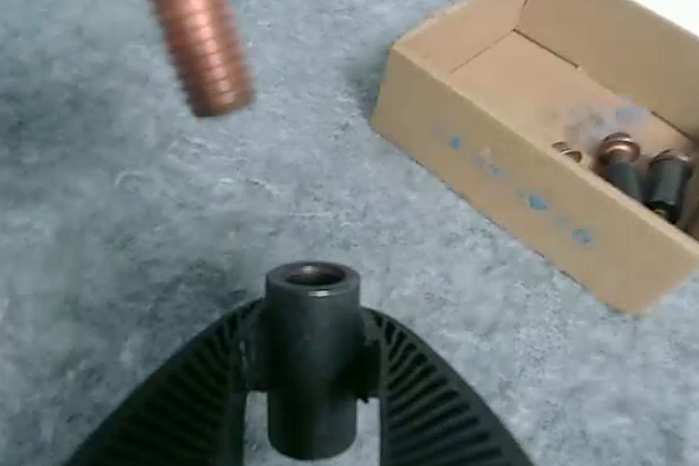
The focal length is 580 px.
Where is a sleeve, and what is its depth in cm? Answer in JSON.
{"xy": [310, 355], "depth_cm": 11.2}
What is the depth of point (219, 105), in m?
0.07
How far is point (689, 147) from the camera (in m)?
0.33
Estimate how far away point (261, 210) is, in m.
0.25
